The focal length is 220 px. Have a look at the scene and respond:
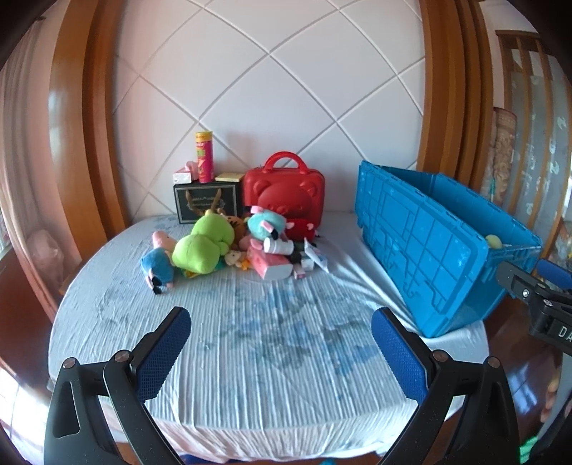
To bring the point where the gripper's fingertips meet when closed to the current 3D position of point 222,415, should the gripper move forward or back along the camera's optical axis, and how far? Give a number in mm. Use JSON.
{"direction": "forward", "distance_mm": 164}

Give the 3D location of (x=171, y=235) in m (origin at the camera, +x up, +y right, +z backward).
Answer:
(0.033, -0.451, -0.810)

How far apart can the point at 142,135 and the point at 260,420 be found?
1.107 meters

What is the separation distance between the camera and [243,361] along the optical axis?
1.318ft

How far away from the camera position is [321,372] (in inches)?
15.17

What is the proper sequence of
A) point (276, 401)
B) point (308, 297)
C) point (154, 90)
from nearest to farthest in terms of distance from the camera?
point (276, 401) < point (308, 297) < point (154, 90)

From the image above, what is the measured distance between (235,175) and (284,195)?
0.866ft

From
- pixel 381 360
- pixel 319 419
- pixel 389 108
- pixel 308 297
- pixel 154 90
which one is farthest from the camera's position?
pixel 389 108

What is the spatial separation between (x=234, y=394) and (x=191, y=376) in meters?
0.096

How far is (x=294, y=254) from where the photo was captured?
2.119 feet

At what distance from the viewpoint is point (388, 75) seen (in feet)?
2.315

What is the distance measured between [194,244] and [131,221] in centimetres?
72.7

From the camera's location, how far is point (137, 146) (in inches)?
31.07

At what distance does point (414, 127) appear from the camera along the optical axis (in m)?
0.843

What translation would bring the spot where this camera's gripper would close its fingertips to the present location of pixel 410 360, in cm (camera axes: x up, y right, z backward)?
(-1.2, 5.1, 6.3)

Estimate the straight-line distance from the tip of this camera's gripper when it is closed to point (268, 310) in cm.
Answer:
41.8

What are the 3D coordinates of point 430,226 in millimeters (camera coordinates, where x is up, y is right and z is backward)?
(36, 302, -377)

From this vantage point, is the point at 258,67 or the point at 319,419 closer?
the point at 319,419

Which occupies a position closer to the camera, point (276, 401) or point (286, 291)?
point (276, 401)

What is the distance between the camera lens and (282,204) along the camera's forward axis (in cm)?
76.5

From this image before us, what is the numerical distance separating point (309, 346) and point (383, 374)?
0.578ft

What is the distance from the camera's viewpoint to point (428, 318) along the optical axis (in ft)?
1.336

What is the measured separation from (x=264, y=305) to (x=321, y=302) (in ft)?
0.480

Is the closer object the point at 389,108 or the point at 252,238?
the point at 252,238

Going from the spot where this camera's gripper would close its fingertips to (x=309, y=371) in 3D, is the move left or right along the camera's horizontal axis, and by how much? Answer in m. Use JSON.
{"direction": "right", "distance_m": 0.053}

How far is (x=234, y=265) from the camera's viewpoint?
670mm

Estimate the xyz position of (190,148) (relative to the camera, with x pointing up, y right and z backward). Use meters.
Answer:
(0.416, -0.405, -0.839)
